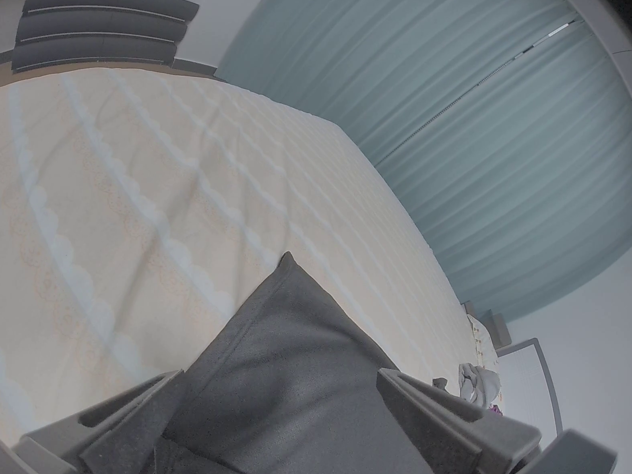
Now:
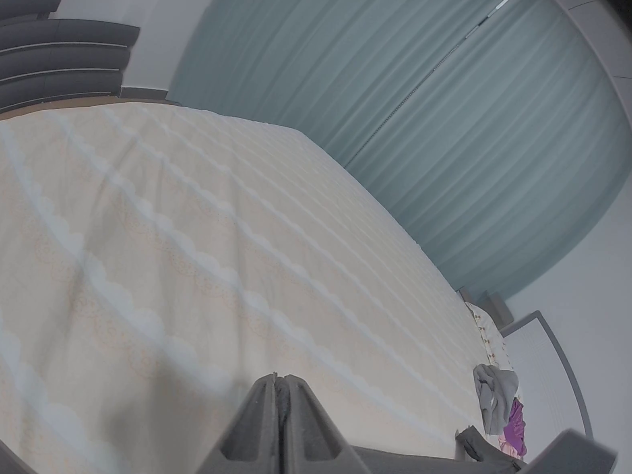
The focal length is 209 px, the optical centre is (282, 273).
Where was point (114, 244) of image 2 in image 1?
[216, 172]
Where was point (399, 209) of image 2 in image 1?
[420, 214]
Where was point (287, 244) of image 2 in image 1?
[319, 205]
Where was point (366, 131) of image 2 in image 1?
[400, 136]
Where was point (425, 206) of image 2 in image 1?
[444, 216]
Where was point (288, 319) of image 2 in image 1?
[315, 247]
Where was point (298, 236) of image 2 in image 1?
[328, 203]
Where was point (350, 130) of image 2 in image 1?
[385, 132]
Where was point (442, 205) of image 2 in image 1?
[460, 218]
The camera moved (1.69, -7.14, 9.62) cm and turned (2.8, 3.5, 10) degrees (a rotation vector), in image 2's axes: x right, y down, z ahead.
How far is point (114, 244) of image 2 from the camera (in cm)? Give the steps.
Same point in image 1: (216, 172)
Lens distortion: too large to triangulate
Estimated depth ≈ 13.4 cm
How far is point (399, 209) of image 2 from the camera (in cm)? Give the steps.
Same point in image 1: (420, 214)
Lens distortion: too large to triangulate
Estimated depth ≈ 124.4 cm
